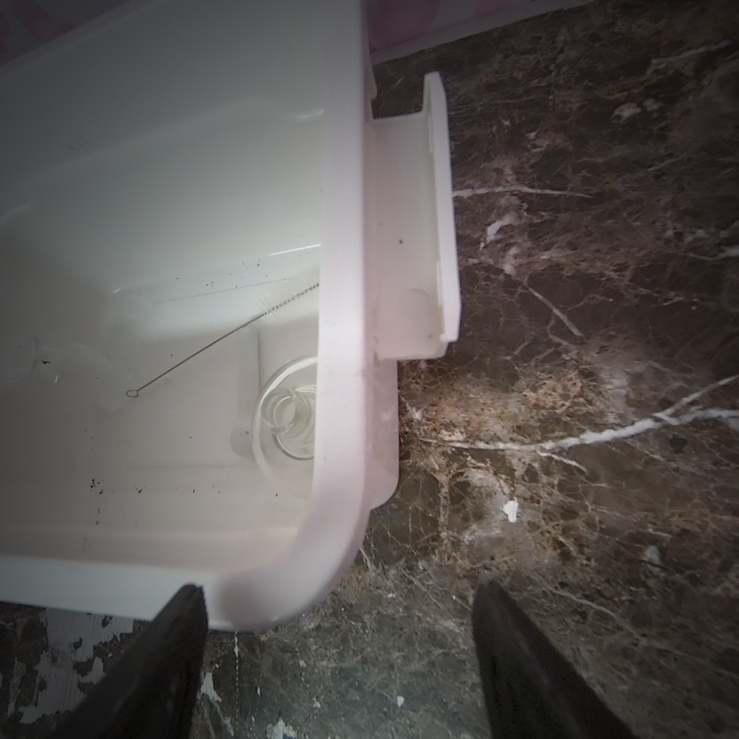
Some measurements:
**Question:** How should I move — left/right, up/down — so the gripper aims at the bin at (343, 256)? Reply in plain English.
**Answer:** The gripper is lined up with the bin at (343, 256) once it moves 0.4 cm to the right and 6.2 cm up.

